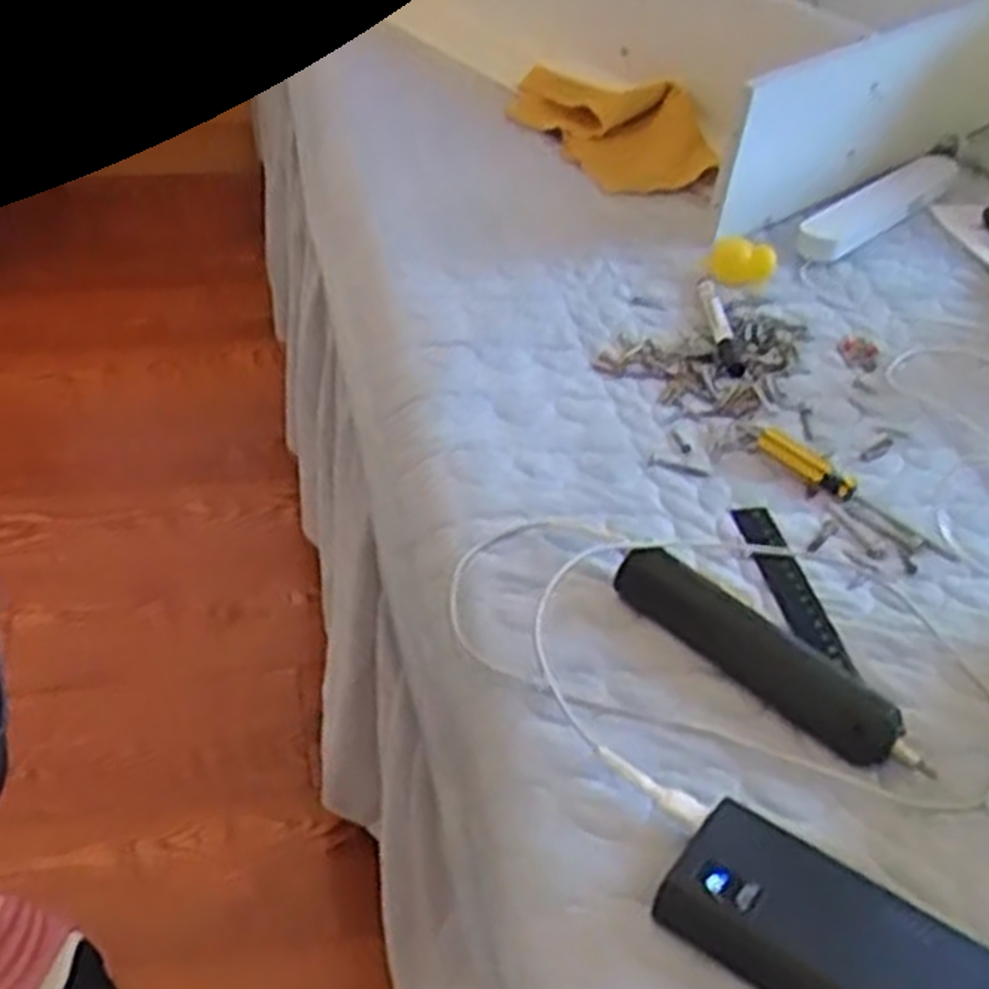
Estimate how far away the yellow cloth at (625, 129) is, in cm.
112.4
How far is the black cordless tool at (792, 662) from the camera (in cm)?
60.1
